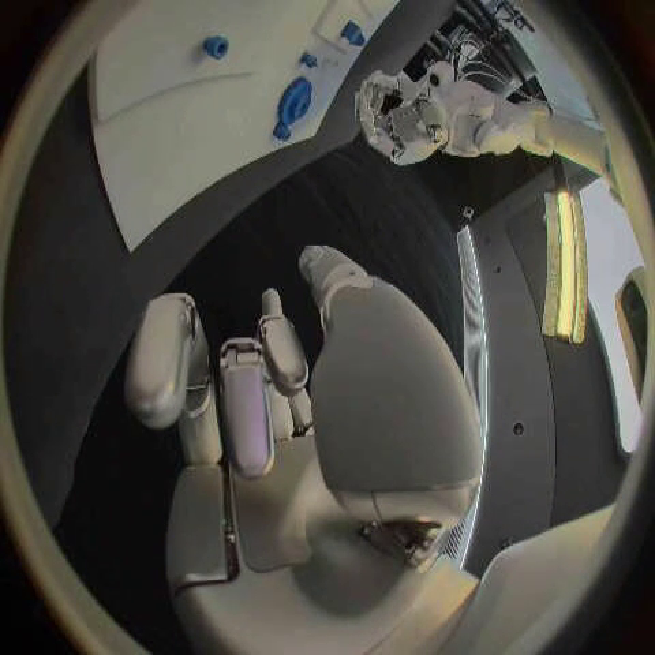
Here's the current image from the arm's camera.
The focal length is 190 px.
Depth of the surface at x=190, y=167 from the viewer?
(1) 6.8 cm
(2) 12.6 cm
(2) 12.6 cm
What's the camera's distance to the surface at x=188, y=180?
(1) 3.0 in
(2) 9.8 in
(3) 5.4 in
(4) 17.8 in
(3) 5.4 in
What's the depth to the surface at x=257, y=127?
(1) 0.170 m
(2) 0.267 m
(1) 0.170 m
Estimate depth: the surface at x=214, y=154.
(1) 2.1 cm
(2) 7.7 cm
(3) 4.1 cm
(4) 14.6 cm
(4) 14.6 cm
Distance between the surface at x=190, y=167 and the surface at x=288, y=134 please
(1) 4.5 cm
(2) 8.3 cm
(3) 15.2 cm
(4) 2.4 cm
(3) 15.2 cm
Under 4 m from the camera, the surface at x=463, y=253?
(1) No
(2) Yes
(2) Yes
